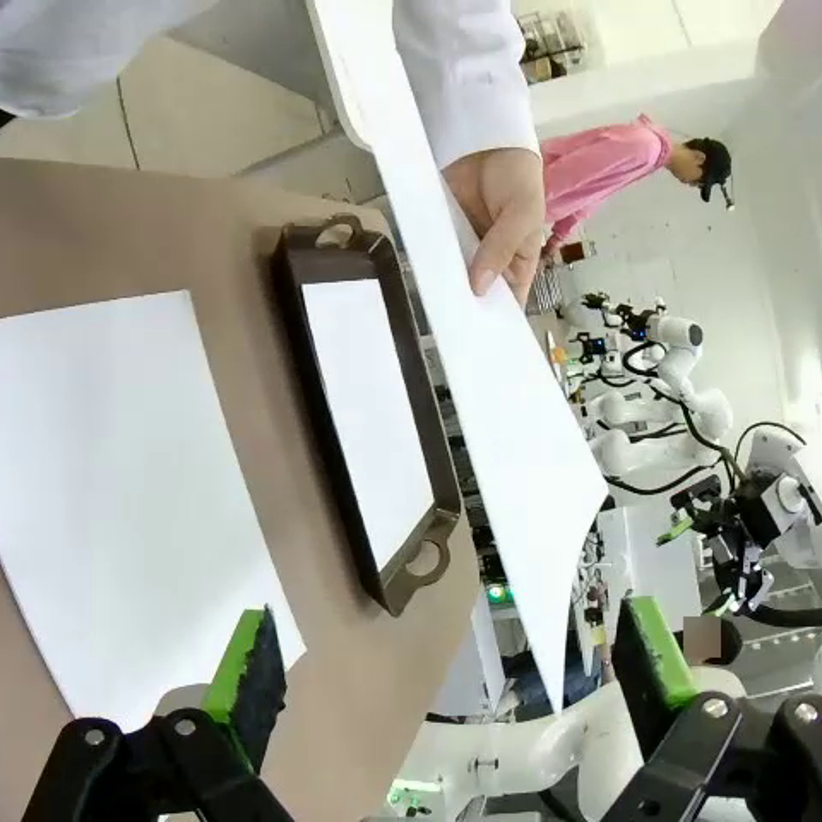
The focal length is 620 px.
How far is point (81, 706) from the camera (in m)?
0.266
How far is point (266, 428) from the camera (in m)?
0.488
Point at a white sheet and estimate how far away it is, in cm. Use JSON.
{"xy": [131, 543], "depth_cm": 33.0}
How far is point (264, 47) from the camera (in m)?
2.333
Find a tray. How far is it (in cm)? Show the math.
Location: (317, 256)
Edges: (323, 225), (420, 588)
Apparent size = sqrt((420 - 323)^2 + (588 - 225)^2) = 376 px
True size: about 40.3 cm
Distance = focal length * true size / apparent size = 620 * 40.3 / 376 = 66.5 cm
